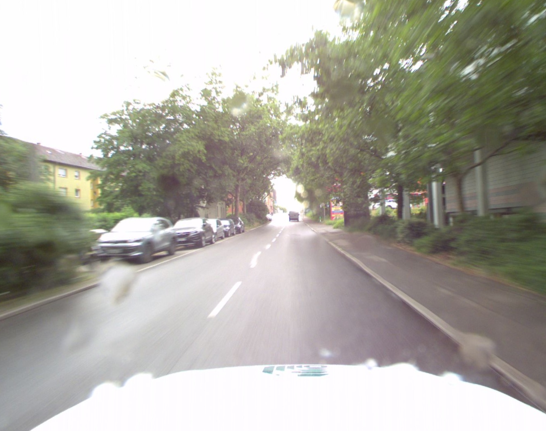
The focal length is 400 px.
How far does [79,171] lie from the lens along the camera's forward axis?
61338 mm

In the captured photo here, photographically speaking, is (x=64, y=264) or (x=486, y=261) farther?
(x=64, y=264)

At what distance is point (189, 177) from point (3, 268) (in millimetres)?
29822

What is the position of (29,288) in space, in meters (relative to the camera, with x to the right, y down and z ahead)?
(-4.79, 1.42, 8.05)

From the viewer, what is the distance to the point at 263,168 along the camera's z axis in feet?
179

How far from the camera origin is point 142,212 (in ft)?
122

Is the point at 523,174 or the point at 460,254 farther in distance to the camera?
the point at 523,174

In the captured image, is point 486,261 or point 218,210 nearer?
point 486,261

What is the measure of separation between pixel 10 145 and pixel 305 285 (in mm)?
27413

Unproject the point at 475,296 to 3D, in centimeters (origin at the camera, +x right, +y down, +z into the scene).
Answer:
(344, 134, 655)

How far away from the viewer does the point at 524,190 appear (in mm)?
21800

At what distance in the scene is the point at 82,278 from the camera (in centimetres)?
1019

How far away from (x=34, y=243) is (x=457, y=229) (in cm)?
1061

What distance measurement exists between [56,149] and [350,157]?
57329 millimetres

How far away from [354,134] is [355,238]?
7.06 m

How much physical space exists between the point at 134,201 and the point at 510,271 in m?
33.7

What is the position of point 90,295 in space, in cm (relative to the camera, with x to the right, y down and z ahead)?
(-372, 161, 833)

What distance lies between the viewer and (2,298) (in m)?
7.14

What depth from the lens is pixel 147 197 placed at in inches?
1437

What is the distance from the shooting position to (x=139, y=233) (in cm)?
1489

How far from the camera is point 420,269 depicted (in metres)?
9.93

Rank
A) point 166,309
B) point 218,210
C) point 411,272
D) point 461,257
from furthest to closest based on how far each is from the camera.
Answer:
1. point 218,210
2. point 461,257
3. point 411,272
4. point 166,309

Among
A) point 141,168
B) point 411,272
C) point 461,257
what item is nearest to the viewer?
point 411,272
